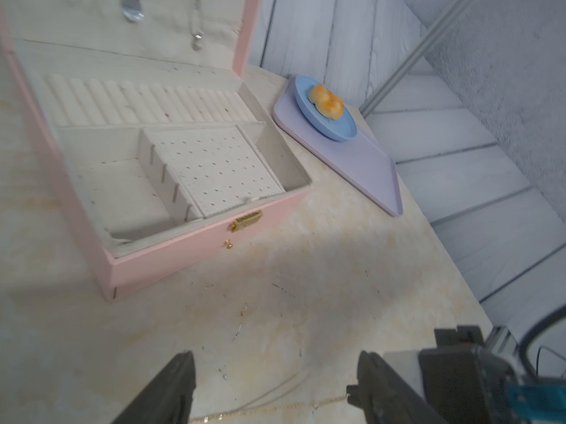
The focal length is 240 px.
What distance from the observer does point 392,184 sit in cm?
66.4

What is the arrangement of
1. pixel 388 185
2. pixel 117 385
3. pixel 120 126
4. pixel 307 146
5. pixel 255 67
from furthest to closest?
pixel 388 185, pixel 255 67, pixel 307 146, pixel 120 126, pixel 117 385

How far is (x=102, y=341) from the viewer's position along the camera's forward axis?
0.555ft

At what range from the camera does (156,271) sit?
7.53 inches

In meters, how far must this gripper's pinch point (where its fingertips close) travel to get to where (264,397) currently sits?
0.166

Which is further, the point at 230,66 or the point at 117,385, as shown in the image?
the point at 230,66

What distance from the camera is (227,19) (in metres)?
0.276

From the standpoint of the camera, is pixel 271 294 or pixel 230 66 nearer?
pixel 271 294

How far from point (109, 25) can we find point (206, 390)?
0.305 m

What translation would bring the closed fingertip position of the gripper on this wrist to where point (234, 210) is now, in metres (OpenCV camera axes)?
(-0.037, -0.056, 0.110)

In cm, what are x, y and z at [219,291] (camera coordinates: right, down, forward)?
(-6.7, 7.9, 24.2)

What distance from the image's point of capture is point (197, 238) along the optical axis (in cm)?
19.2

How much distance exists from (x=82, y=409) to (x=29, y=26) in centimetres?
25.4

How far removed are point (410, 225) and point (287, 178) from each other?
434mm

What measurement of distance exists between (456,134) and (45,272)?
0.882m

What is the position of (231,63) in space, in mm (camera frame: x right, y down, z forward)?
(-67, -178, 310)

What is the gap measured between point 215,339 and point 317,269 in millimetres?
172

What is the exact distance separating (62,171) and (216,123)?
14.6cm

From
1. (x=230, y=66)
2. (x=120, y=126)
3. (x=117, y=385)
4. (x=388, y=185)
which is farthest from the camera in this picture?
(x=388, y=185)

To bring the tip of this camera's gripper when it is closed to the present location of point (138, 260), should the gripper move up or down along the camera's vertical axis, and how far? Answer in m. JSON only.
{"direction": "up", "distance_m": 0.025}

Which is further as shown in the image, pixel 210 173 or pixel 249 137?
pixel 249 137

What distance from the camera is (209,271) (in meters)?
0.246

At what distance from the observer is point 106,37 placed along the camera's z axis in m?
0.205

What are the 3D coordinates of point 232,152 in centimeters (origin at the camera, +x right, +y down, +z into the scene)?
(-5.5, -5.9, 25.3)

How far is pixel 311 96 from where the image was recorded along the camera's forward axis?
23.16 inches

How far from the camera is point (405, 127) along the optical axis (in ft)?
2.565

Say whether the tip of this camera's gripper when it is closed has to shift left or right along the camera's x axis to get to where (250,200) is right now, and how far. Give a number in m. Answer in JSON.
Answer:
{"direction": "left", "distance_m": 0.025}
